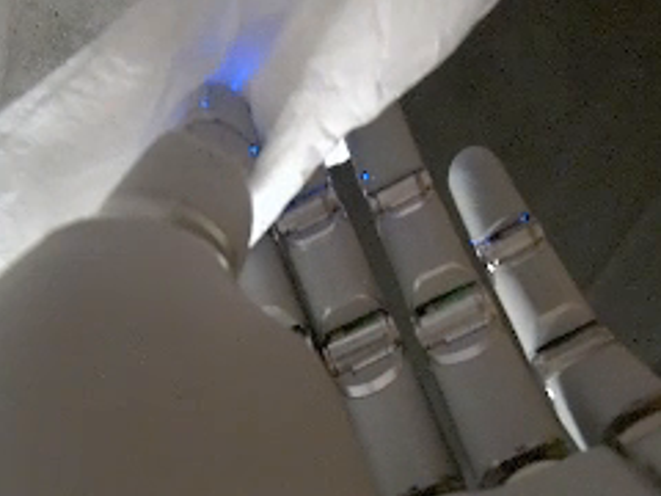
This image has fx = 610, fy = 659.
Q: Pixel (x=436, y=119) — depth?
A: 64.3 cm
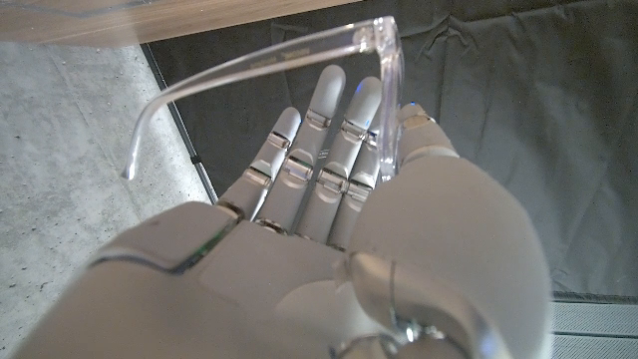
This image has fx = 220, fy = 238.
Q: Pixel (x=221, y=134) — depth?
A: 69.3 cm
